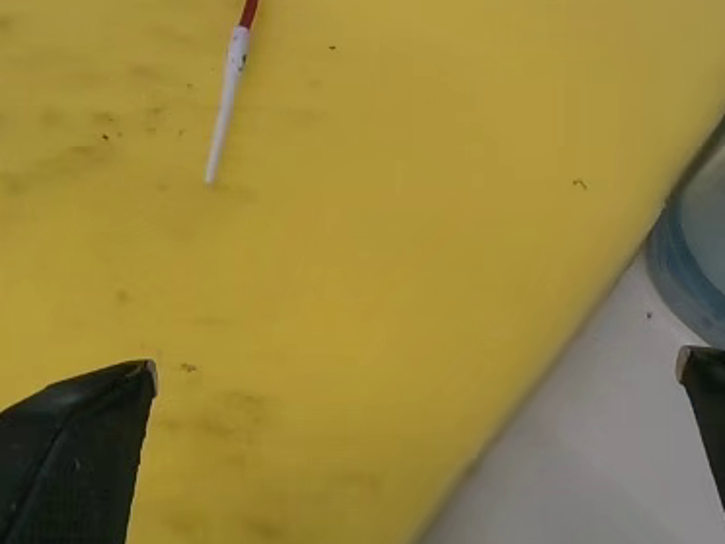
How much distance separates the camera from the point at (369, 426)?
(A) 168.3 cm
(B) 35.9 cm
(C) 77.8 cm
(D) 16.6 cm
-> (D) 16.6 cm
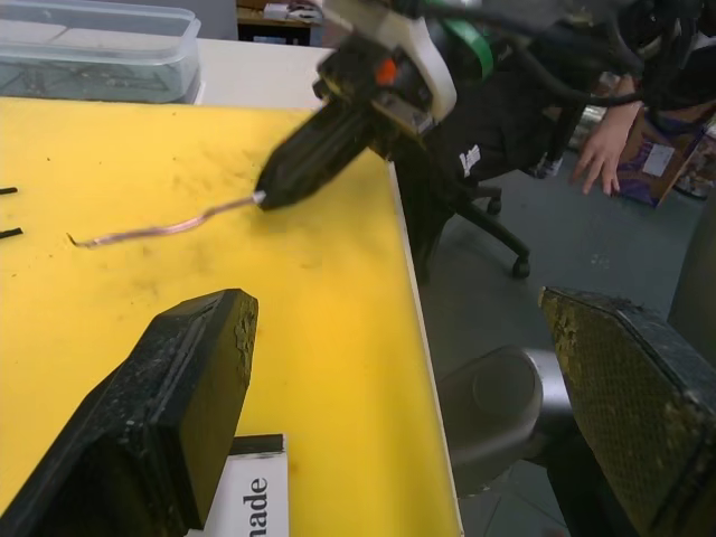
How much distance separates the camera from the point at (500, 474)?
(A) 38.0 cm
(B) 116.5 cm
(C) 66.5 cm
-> (A) 38.0 cm
